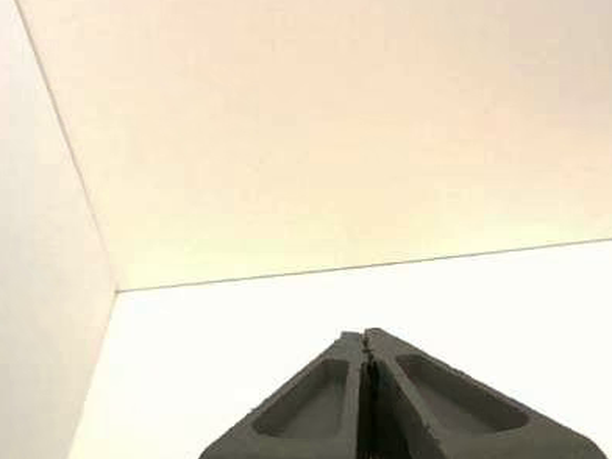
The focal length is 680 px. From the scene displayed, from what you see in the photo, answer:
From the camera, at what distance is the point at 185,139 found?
65.3 centimetres

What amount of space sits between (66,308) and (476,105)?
425 mm

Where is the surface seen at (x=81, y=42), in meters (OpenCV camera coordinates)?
(-0.197, -0.164, 0.601)

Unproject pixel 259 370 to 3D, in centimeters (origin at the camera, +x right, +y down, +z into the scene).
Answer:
(-4.3, 13.3, 63.2)

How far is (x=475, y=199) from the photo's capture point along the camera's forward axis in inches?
27.11

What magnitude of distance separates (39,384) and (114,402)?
3.11 inches

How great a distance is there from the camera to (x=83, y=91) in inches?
24.64

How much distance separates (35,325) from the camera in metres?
0.569

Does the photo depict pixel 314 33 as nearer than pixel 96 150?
Yes

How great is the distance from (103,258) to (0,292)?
0.653ft

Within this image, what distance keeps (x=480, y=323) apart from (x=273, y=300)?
0.211 m

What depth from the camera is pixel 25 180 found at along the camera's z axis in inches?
22.70

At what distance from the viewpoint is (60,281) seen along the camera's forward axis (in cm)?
62.2

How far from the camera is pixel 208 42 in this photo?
600 millimetres

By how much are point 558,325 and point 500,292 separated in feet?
0.221

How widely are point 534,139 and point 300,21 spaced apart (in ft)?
0.829

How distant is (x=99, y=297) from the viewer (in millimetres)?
699

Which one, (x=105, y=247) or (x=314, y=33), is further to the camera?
(x=105, y=247)

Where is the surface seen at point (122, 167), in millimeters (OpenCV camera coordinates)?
(-180, -60, 669)

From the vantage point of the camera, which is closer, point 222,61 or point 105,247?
point 222,61

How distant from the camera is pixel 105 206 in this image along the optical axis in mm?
696
